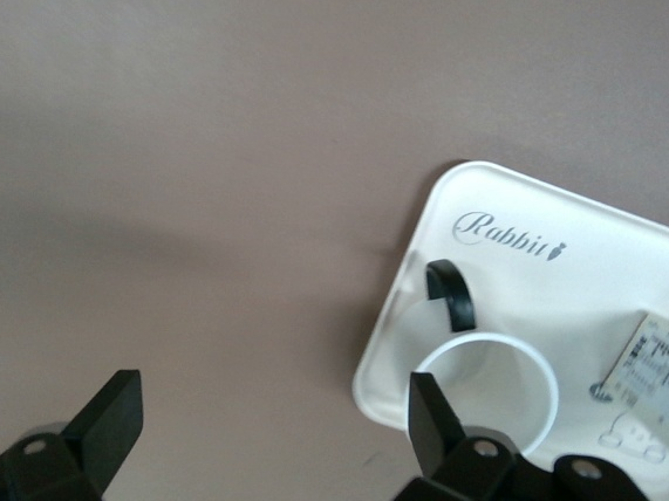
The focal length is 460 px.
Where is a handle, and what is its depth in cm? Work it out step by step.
Position in the image: (449, 294)
Edges: (437, 260), (461, 332)
Apparent size = √((461 − 437)² + (332 − 260)²) = 76 px
True size ≈ 5.0 cm
Distance = focal length × true size ÷ apparent size = 460 × 5.0 ÷ 76 = 30.3 cm
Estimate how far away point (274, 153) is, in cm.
33.6
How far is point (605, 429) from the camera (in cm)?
37.7
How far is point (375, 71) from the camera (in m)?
0.324
